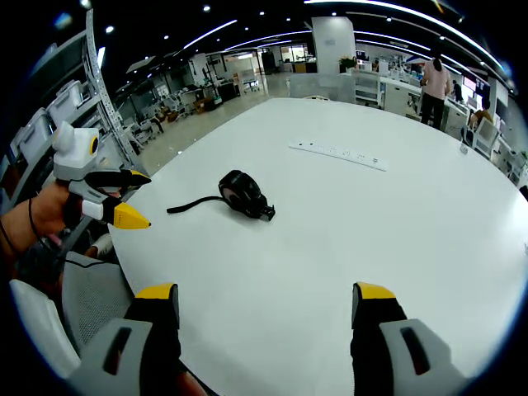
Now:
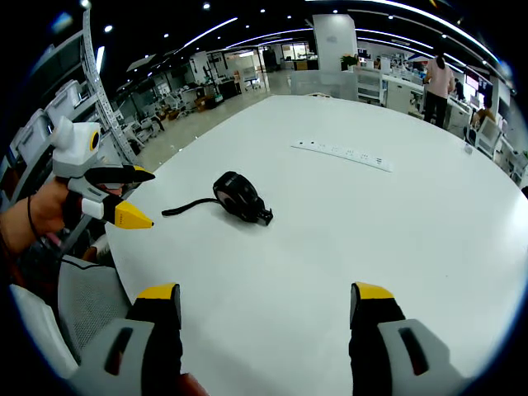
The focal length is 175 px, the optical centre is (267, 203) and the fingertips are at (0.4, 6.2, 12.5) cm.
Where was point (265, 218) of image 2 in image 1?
[268, 214]
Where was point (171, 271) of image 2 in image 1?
[171, 268]
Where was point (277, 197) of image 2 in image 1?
[279, 197]
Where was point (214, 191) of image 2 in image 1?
[220, 189]
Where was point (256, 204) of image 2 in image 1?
[259, 200]
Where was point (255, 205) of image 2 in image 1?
[258, 201]
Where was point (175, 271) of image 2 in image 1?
[175, 268]
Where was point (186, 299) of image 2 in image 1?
[185, 298]
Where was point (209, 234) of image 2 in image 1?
[214, 230]
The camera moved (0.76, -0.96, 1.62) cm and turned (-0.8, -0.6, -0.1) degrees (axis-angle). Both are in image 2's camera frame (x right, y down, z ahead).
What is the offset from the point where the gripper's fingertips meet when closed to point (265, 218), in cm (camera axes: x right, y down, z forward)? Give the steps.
In image 1: (268, 214)
Lens distortion: small
With the camera's turn undone = (268, 214) rotated by (0.8, 0.6, 0.1) degrees = (270, 212)
Disparity in y = 212 − 218 = -6 px, too small to triangulate
Estimated depth ≈ 31.1 cm
Right of the camera = (x − centre x) × depth ÷ focal length = (265 − 267) × 31.1 ÷ 175 = -0.4 cm
Down from the camera = (y − centre y) × depth ÷ focal length = (218 − 203) × 31.1 ÷ 175 = 2.7 cm
Offset = (right, down, depth) − fingertips = (-0.4, 2.7, 31.1) − (0.4, 6.2, 12.5) = (-0.8, -3.5, 18.6) cm
Between the fingers? no
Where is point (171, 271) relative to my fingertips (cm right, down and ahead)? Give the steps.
In image 1: (171, 268)
Lens distortion: too large to triangulate
Estimated depth ≈ 28.2 cm
Right of the camera ≈ -18.5 cm
Down from the camera ≈ 12.9 cm
Offset = (right, down, depth) − fingertips = (-18.5, 12.9, 28.2) − (0.4, 6.2, 12.5) = (-18.9, 6.7, 15.7) cm
Between the fingers? no
